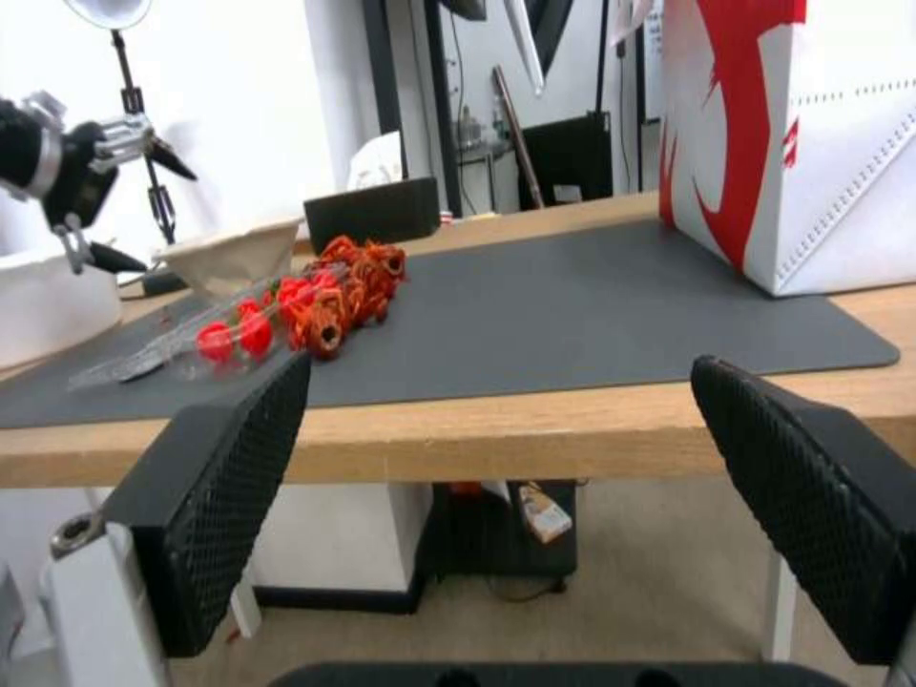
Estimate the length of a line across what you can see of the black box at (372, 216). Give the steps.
Physical size ≈ 23.7 cm
Opposite edges: (309, 229), (438, 203)
Size in the image = √((438 − 309)² + (229 − 203)²) = 132 px
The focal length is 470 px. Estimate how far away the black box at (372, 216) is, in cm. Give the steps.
Depth = focal length × physical size / size in the image = 470 × 23.7 / 132 = 84.4 cm
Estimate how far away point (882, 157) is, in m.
0.283
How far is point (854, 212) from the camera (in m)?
0.291
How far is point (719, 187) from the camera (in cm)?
36.9
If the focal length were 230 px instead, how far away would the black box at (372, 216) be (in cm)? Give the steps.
Depth = focal length × physical size / size in the image = 230 × 23.7 / 132 = 41.3 cm
